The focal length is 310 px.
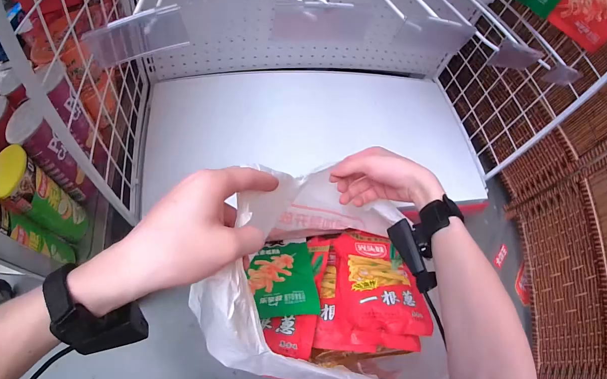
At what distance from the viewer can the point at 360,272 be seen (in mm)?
451

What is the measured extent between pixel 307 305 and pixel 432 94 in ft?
1.955

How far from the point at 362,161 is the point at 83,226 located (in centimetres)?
45.3

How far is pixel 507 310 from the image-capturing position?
0.198 meters

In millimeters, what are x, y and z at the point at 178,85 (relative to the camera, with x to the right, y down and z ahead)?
(-268, -229, 603)

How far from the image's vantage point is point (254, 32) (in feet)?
1.793

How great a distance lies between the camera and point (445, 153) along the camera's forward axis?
63.5 centimetres

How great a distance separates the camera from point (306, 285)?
41.8 cm

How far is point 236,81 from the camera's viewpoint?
63.0 centimetres

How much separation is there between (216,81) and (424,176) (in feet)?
1.593

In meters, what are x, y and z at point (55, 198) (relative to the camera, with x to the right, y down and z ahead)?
(-0.342, 0.000, 0.324)

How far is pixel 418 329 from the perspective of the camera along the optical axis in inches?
15.27

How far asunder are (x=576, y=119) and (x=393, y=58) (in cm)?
48.1

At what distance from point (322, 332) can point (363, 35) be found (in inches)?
23.13

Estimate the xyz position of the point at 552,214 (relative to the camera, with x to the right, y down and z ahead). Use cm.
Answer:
(64.5, 4.4, 60.7)

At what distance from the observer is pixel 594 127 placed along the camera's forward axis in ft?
1.514

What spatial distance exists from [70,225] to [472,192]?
75.9cm

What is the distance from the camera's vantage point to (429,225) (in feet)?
1.033
